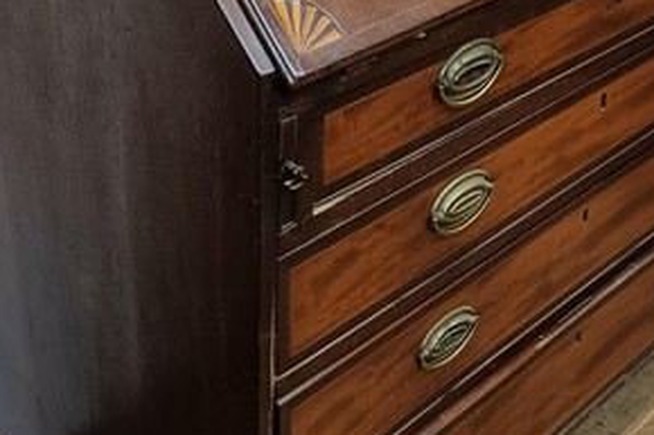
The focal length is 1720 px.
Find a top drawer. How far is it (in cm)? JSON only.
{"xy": [540, 46], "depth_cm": 197.3}
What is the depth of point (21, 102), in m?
1.99
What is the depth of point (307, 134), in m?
1.73
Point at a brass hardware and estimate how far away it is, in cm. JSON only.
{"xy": [470, 73], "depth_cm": 187.5}
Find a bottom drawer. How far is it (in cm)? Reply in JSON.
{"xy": [501, 427], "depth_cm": 225.4}
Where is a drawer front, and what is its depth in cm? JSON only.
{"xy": [513, 174], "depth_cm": 203.7}
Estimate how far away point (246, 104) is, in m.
1.69
